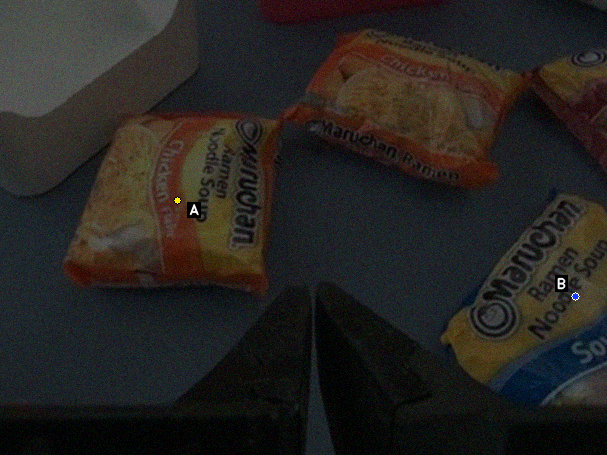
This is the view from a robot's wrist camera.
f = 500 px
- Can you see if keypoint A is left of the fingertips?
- yes
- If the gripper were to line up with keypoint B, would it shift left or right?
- right
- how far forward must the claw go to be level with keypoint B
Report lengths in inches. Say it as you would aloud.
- four inches
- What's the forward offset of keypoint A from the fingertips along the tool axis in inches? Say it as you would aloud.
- six inches
